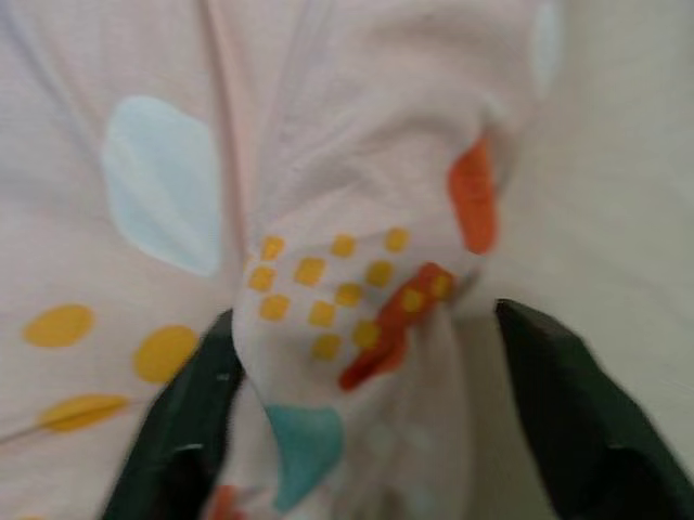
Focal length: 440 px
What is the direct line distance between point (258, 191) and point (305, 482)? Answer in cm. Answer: About 5.7 cm apart.
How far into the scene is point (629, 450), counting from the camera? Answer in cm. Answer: About 6.9 cm.
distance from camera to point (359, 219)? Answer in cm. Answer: The camera is 9.0 cm from point (359, 219).
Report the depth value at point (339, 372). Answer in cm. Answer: I'd estimate 8.5 cm.
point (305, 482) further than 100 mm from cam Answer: No.
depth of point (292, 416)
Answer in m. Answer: Approximately 0.079 m.
